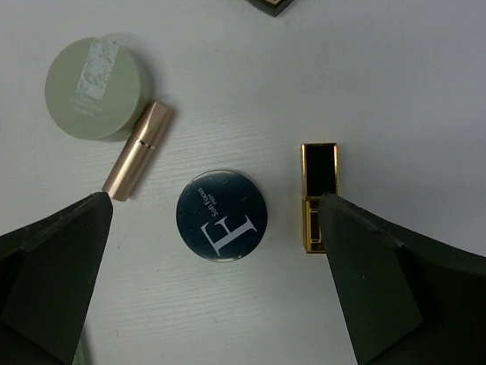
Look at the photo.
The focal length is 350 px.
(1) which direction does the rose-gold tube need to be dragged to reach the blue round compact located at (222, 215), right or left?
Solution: right
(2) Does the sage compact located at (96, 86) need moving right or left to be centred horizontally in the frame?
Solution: right
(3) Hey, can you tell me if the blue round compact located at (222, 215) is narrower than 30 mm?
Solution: nope
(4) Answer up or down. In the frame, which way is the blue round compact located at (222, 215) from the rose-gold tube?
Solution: down
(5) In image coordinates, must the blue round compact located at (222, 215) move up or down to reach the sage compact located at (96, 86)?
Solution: up
